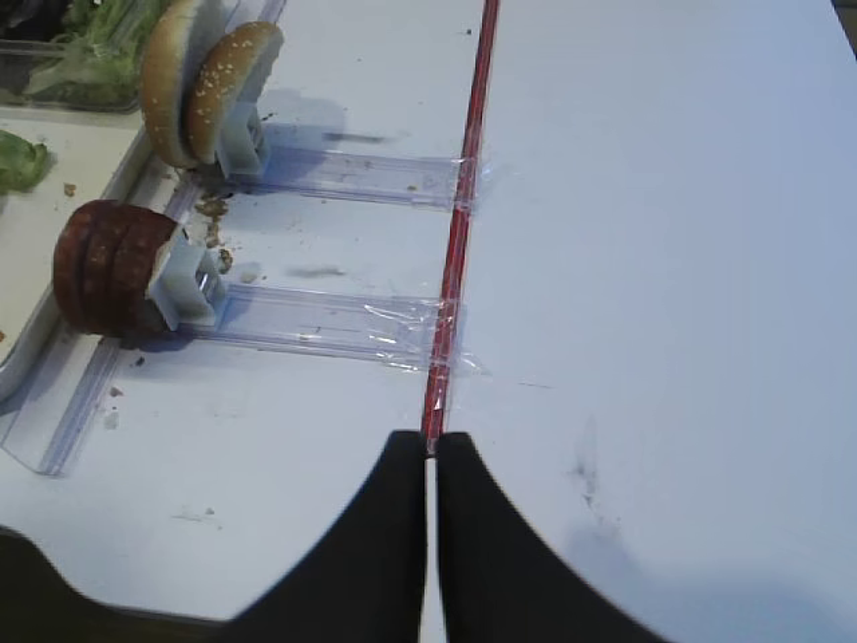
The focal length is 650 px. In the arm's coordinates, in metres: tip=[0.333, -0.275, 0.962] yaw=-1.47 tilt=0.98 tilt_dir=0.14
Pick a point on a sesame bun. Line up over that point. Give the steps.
Sesame bun: pixel (192, 26)
Going straight down, the gripper lands at: (445, 630)
Gap right in the picture ≈ -0.120 m
Gap up in the picture ≈ 0.252 m
Picture right, in the arm's axes = (cos(yaw), sin(yaw)) = (cos(-1.47), sin(-1.47)) = (0.101, -0.995)
Picture up, in the arm's axes = (-sin(yaw), cos(yaw)) = (0.995, 0.101)
Move = gap right × picture right + gap up × picture up = -0.120 × (0.101, -0.995) + 0.252 × (0.995, 0.101) = (0.239, 0.145) m
Goal = tip + move = (0.333, -0.275) + (0.239, 0.145) = (0.572, -0.130) m
Distance to move = √(0.239² + 0.145²) = 0.280 m
Lined up before moving (within 0.02 m)? 0.280 ≥ 0.02, so no
